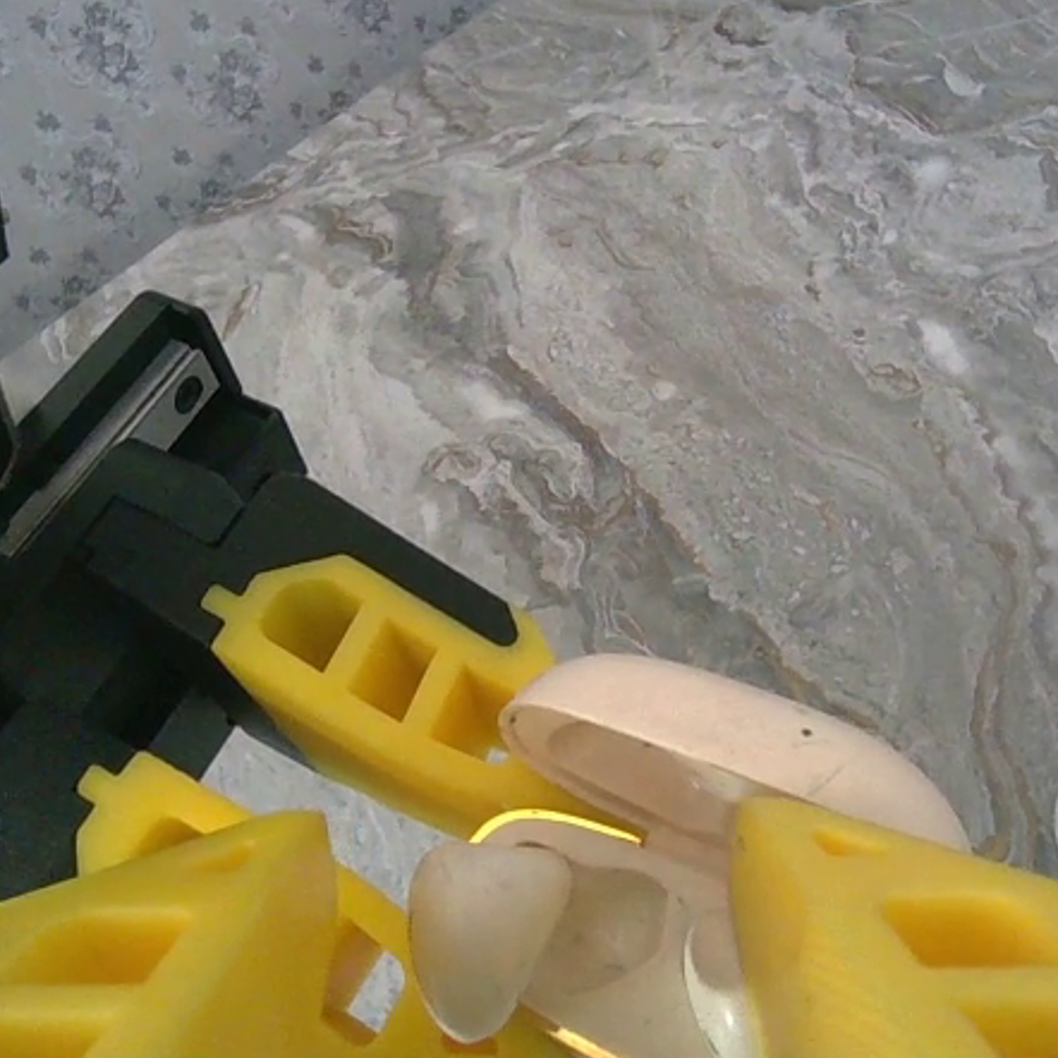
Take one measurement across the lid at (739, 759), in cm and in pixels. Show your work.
Real size ≈ 1.7 cm
Edge pixels: (718, 846), (757, 691)
Apparent size = √((757 - 718)² + (846 - 691)²) = 160 px
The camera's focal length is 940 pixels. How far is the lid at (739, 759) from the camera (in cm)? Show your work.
Depth = focal length · real size / apparent size = 940 · 1.7 / 160 = 10.0 cm
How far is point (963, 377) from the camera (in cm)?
36.9
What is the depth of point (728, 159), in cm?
48.6
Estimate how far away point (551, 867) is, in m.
0.098
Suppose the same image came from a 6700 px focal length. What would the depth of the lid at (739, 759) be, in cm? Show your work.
Depth = focal length · real size / apparent size = 6700 · 1.7 / 160 = 71.2 cm
